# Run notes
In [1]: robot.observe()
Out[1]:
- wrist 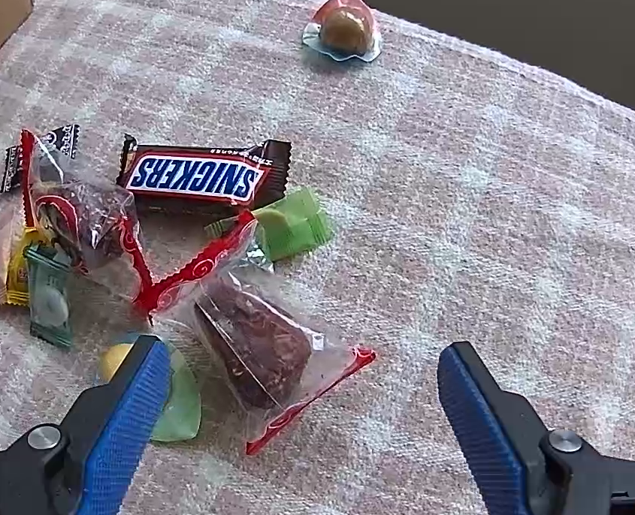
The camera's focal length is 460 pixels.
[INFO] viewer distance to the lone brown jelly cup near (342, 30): 207 millimetres
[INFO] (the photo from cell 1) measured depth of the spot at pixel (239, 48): 225 millimetres
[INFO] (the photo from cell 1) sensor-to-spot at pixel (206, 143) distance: 208 millimetres
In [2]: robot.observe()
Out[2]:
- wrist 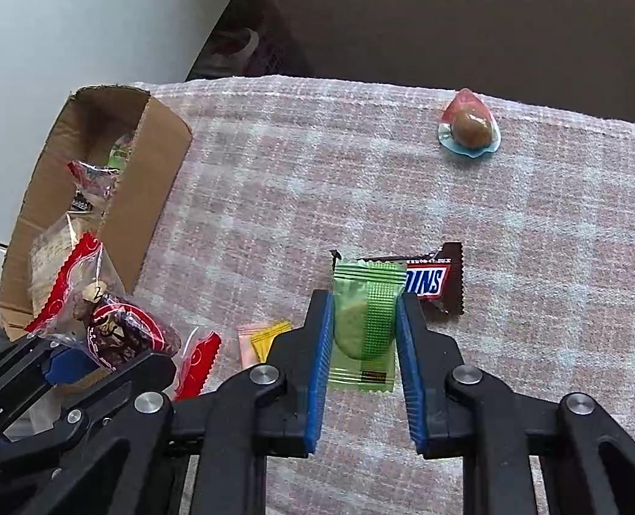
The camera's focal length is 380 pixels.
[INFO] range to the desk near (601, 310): 175 millimetres
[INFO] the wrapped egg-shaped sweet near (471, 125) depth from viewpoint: 208 millimetres
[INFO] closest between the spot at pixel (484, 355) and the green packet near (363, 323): the green packet near (363, 323)
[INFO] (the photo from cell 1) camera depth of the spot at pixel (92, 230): 156 millimetres
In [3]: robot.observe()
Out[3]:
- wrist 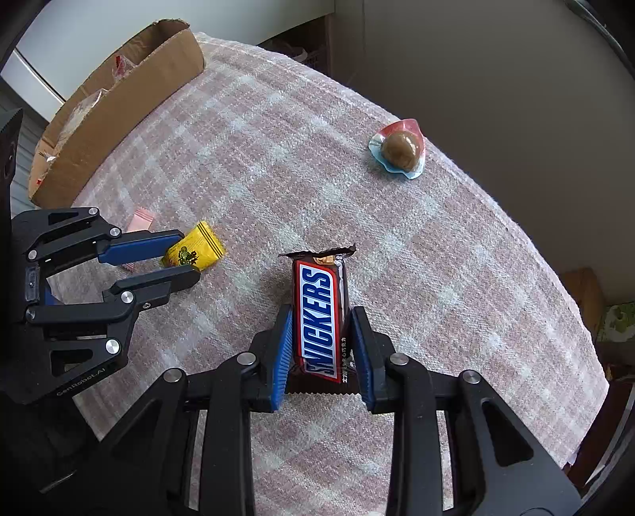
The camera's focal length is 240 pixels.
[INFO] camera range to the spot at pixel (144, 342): 135 millimetres
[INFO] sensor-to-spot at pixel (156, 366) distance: 130 millimetres
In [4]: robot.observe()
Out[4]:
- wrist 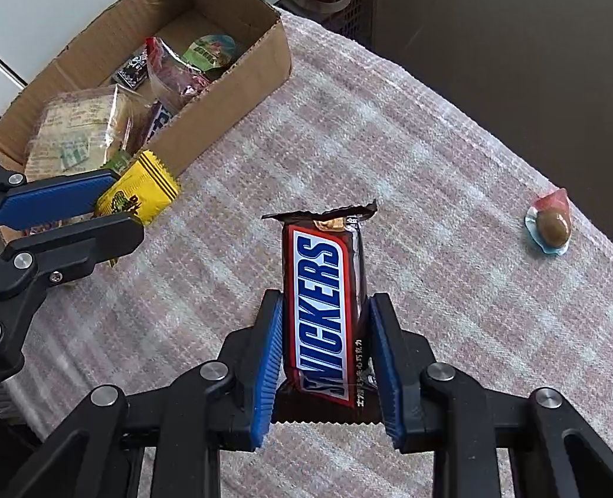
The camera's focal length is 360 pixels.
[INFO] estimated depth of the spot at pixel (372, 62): 260 millimetres
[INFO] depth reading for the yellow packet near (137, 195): 131 millimetres
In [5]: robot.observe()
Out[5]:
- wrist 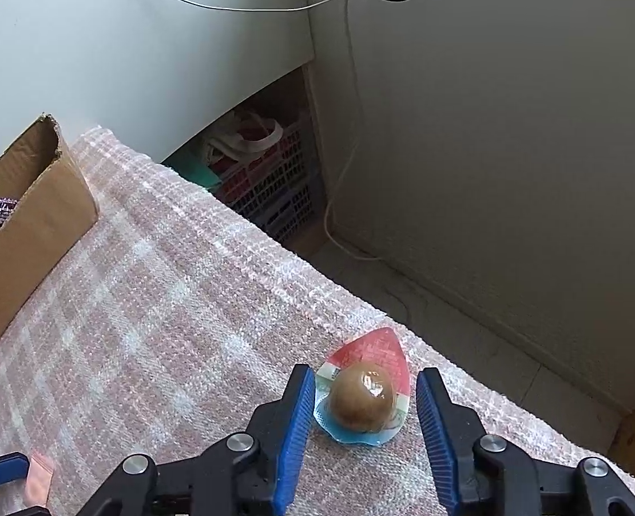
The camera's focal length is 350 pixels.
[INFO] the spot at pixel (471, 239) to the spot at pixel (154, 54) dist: 596 millimetres
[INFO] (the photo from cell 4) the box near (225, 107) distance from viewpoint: 233 millimetres
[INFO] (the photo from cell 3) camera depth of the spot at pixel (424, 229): 142 millimetres
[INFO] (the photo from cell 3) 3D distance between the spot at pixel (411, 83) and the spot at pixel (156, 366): 670 millimetres
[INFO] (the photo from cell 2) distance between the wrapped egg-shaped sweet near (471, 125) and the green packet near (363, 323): 155 millimetres
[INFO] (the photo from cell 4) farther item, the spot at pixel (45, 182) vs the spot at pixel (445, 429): the spot at pixel (45, 182)
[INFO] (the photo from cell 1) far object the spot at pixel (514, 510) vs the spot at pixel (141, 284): the spot at pixel (141, 284)
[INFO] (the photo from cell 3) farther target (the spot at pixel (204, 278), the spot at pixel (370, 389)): the spot at pixel (204, 278)
